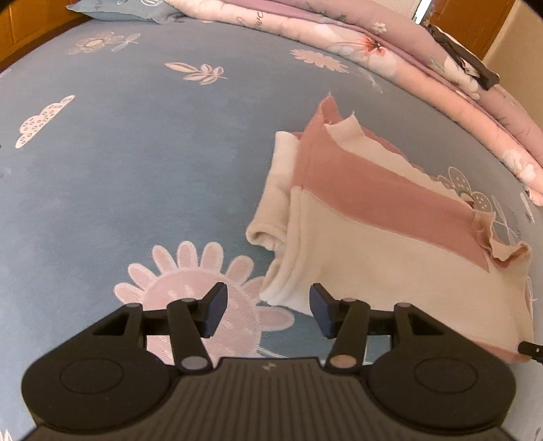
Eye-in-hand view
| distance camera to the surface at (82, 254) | 7.0 inches |
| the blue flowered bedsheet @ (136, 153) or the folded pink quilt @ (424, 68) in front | the blue flowered bedsheet |
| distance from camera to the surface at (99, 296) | 6.5 inches |
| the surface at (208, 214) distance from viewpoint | 9.0 inches |
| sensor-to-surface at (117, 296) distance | 6.7 inches |
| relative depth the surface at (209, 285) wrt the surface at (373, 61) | -13.0 inches |
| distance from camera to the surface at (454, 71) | 17.6 inches |
